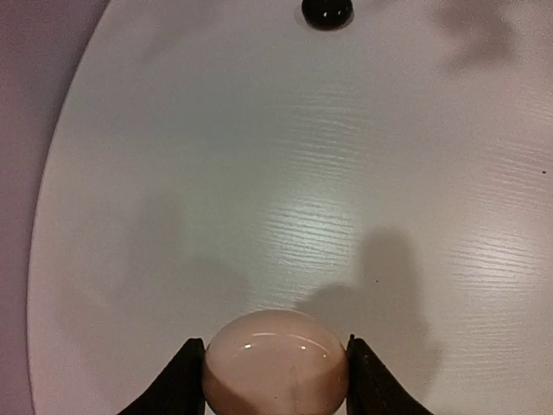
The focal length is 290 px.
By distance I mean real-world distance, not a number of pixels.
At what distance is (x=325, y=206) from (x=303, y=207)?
0.056ft

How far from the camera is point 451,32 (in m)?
0.219

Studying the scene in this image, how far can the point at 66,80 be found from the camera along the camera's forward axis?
318 millimetres

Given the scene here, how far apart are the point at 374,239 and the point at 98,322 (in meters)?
0.289

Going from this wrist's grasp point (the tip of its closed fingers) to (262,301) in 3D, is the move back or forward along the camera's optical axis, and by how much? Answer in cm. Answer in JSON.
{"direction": "forward", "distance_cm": 13.5}

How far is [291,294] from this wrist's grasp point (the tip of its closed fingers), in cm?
13.2

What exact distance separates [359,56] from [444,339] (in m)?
0.252

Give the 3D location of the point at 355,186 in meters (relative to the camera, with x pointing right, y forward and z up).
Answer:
(0.063, 0.223, 0.013)

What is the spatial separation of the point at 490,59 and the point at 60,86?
0.517 metres

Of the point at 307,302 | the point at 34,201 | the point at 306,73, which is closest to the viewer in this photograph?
the point at 307,302

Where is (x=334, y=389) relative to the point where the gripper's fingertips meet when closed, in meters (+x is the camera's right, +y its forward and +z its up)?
(0.018, -0.016, -0.004)

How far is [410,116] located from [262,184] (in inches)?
5.41

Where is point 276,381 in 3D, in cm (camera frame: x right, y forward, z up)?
(0.0, 7.5, -5.2)

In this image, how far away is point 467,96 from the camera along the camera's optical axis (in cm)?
20.9

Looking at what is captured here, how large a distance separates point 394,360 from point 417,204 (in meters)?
0.125

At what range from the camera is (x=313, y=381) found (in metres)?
0.076

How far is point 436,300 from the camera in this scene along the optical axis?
0.196 metres

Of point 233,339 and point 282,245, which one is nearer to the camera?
point 233,339

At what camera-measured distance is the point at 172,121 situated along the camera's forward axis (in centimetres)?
27.0

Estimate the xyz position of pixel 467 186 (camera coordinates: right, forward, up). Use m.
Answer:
(0.156, 0.201, 0.014)

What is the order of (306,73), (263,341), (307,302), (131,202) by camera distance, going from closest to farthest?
1. (263,341)
2. (307,302)
3. (306,73)
4. (131,202)

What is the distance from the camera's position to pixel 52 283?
28.5 cm

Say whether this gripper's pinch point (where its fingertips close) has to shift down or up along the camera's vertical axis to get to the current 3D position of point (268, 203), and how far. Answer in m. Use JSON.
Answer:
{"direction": "up", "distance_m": 0.052}

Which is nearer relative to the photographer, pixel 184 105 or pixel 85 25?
pixel 184 105

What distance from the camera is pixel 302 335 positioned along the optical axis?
0.269ft

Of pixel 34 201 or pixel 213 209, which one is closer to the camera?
pixel 213 209

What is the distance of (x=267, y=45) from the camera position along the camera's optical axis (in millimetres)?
259
